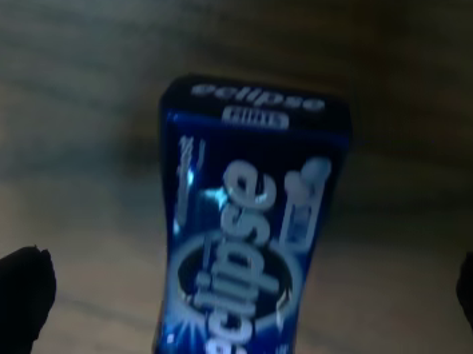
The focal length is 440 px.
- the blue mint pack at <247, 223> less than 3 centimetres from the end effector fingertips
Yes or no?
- yes
